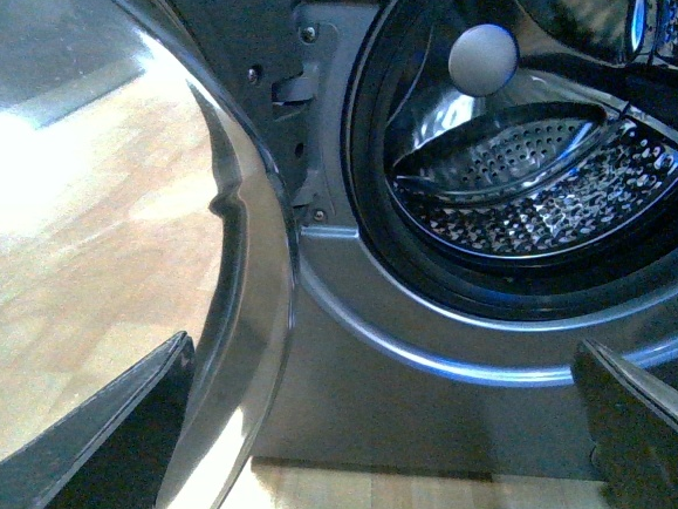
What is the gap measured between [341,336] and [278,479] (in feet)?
0.895

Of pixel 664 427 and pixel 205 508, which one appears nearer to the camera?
pixel 664 427

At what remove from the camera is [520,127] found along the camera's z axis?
2.658ft

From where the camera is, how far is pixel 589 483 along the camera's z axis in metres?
0.634

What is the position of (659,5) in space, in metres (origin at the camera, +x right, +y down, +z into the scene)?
(0.465, -0.361, 0.683)

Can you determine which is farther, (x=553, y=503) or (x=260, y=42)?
(x=553, y=503)

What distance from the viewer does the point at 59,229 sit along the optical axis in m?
0.207

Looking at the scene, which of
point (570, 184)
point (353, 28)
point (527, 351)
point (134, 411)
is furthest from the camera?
point (570, 184)

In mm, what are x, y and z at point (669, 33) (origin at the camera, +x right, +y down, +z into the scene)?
(479, -320, 681)

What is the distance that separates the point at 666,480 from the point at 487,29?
30.81 inches

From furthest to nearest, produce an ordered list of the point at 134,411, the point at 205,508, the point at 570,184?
the point at 570,184 > the point at 205,508 > the point at 134,411

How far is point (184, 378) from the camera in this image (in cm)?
9.3

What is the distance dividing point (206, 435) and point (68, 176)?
0.493 feet

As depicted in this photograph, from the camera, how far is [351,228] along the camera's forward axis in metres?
0.427

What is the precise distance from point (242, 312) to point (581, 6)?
72.2 centimetres

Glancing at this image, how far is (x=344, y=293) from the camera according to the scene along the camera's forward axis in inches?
18.38

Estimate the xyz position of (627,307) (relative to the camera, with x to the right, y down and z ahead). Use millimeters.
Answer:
(292, 54, 470)

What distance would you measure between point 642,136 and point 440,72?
0.320 meters

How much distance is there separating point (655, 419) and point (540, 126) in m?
0.817

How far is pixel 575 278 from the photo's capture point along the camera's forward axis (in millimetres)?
512

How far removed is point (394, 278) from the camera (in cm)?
46.1

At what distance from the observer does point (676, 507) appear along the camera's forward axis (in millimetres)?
73

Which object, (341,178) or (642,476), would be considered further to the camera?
(341,178)
